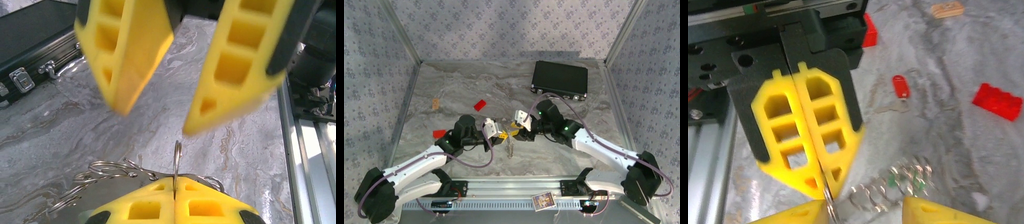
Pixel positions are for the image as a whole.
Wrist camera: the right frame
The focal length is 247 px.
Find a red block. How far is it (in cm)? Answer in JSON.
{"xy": [997, 101], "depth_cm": 34.9}
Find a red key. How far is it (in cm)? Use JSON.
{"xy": [900, 86], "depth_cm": 38.4}
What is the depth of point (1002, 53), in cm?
44.2
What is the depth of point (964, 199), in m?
0.288
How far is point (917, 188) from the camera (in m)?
0.294
